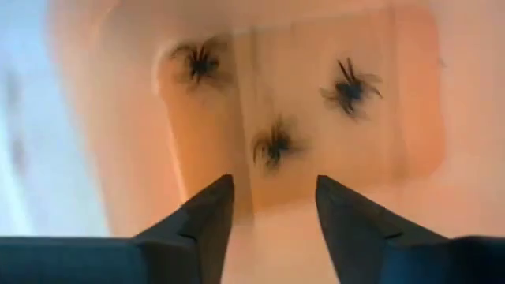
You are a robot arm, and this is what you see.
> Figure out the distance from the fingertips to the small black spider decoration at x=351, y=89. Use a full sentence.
From the fingertips, the distance to the small black spider decoration at x=351, y=89 comes to 8.2 centimeters.
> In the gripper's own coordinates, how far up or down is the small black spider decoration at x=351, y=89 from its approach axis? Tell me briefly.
Shift 3.4 centimeters up.
